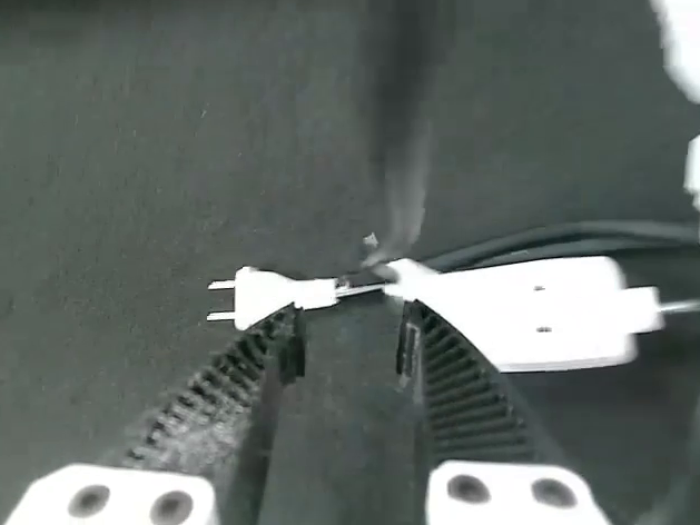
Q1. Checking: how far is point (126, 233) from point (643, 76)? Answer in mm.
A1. 215 mm

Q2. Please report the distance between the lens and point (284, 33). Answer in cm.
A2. 21.7 cm

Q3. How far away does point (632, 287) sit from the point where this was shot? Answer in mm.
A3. 153 mm

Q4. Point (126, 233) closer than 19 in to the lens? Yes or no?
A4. yes

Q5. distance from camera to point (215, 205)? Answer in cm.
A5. 21.7 cm

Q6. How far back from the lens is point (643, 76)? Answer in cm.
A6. 16.1 cm

